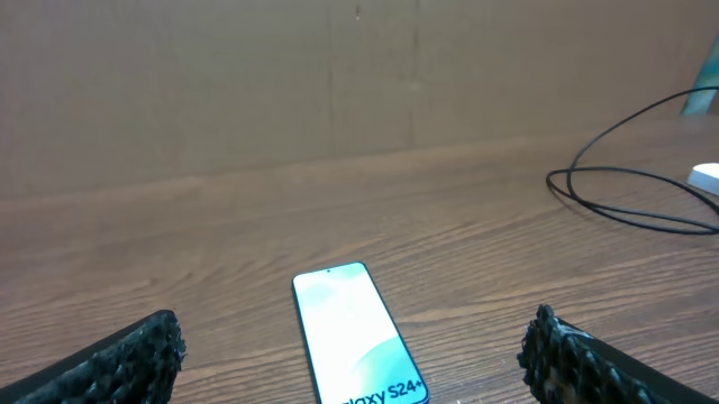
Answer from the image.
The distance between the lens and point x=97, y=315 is 328 millimetres.
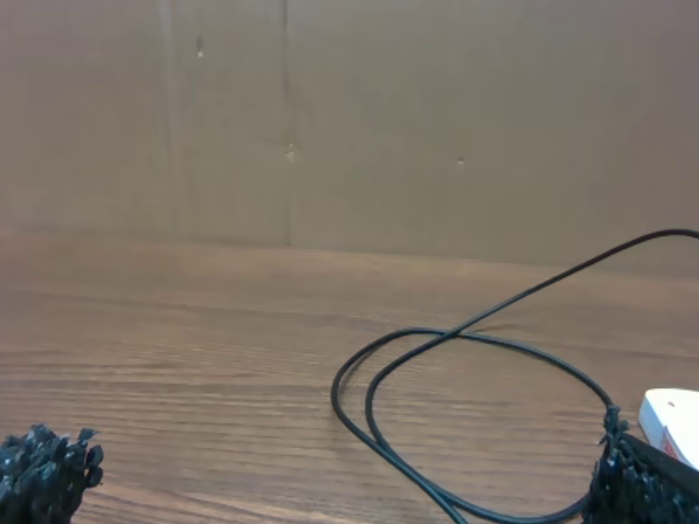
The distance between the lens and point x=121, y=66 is 600 millimetres.
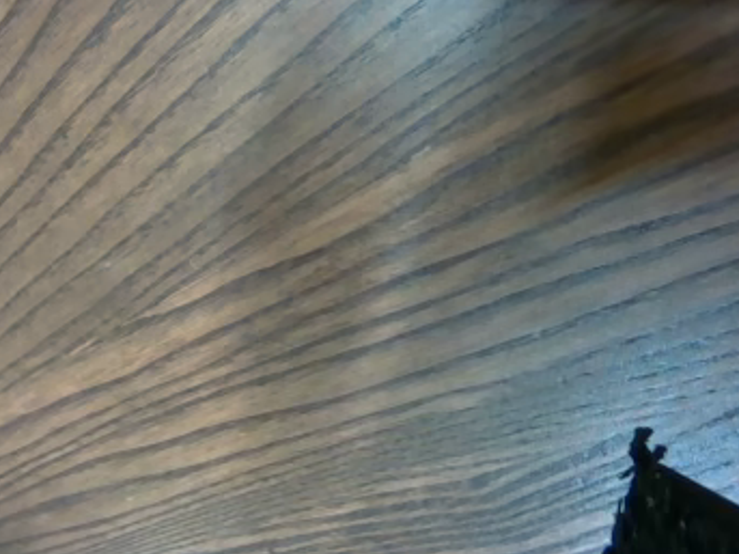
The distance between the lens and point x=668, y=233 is 139 millimetres.
